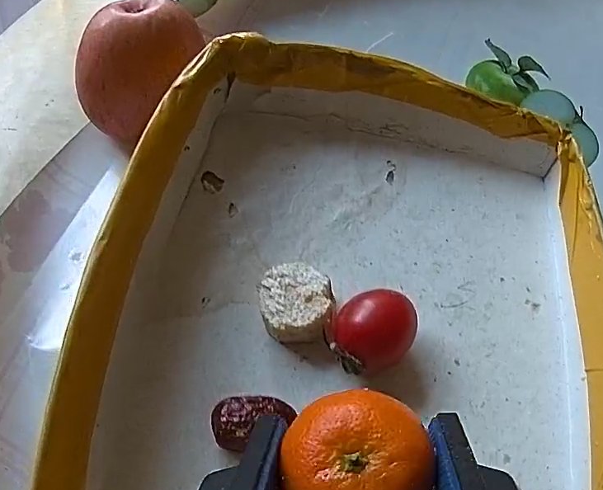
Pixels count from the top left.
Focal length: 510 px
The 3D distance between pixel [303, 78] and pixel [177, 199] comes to 0.082 m.
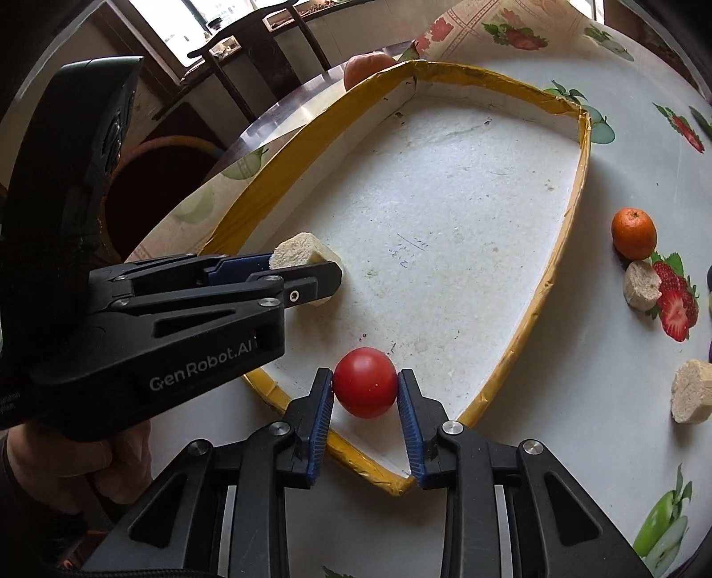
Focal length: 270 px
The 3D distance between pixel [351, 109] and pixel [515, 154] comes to 0.140 m.
